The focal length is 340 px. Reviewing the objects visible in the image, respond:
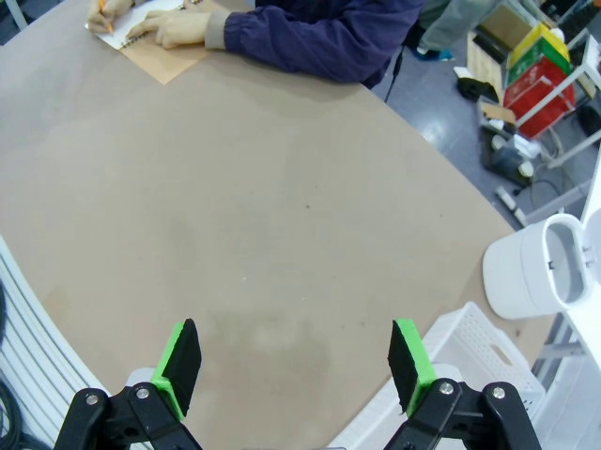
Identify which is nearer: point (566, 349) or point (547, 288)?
point (547, 288)

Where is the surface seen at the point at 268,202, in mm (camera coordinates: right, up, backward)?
(-43, 43, -453)

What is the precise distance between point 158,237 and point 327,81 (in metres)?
0.36

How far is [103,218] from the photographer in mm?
407

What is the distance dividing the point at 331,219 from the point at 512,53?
2584mm

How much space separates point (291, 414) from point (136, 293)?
24.4cm

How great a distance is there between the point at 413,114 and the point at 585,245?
145.8cm

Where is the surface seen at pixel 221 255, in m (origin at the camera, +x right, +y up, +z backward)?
(-0.100, -0.027, -0.422)

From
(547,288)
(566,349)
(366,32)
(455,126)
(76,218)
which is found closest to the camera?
(547,288)

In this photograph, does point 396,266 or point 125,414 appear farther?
point 396,266

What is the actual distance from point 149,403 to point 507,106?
232.8 centimetres

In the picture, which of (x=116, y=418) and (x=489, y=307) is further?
(x=489, y=307)

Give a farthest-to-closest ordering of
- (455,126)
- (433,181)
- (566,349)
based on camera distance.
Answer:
(455,126), (566,349), (433,181)

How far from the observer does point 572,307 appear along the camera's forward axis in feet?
1.16

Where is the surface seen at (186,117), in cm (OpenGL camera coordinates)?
(-16.9, 17.3, -46.8)

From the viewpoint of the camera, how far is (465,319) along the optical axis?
0.41 m

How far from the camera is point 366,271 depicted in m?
0.45

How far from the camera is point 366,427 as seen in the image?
0.33 metres

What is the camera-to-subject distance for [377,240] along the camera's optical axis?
0.46 metres

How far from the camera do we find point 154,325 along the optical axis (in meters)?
0.38

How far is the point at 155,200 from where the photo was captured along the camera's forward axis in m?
0.43

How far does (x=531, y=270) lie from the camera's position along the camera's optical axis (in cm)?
37.0

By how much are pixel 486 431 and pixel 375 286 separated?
0.37 metres
